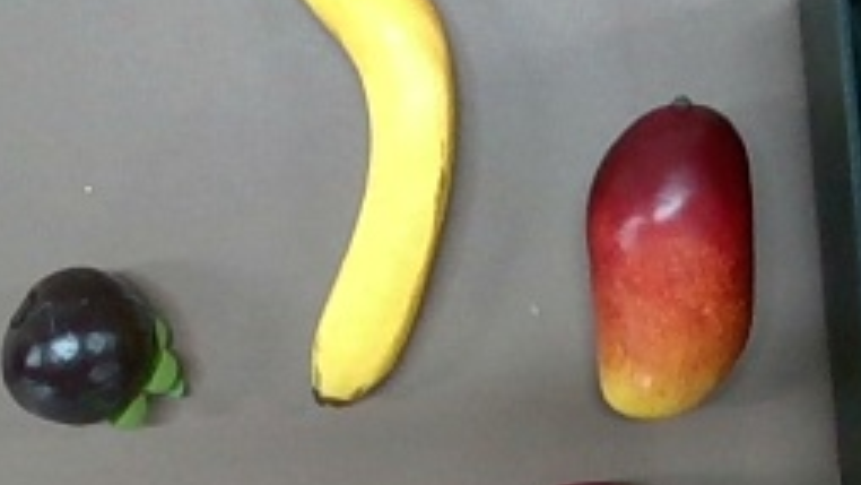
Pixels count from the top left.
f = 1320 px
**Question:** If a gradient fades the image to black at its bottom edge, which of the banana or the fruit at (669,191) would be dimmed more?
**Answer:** the fruit

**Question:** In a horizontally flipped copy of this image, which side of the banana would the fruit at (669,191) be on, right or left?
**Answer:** left

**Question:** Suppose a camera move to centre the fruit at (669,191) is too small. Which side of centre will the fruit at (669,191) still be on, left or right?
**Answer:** right

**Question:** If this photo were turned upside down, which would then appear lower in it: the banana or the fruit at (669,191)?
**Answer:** the banana

